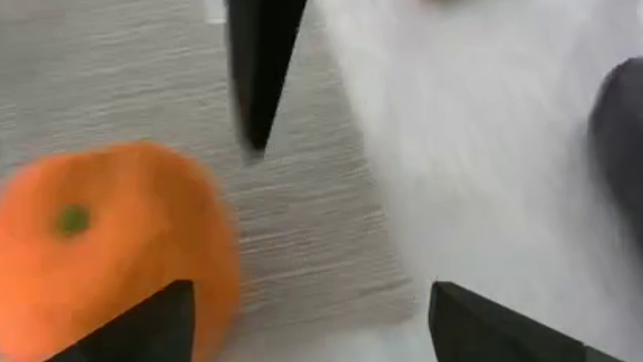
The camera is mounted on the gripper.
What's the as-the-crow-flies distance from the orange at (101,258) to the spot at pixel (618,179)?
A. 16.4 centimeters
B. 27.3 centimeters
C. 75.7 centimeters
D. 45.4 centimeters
A

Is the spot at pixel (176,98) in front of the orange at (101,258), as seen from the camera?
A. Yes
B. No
B

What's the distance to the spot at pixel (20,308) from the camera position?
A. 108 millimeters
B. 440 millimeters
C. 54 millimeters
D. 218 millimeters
A

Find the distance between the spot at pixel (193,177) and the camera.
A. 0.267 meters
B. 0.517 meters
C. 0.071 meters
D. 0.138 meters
D

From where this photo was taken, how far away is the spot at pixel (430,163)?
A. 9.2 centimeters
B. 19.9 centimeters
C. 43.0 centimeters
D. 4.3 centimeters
B

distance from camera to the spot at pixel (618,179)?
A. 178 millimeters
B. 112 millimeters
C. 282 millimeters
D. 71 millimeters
A

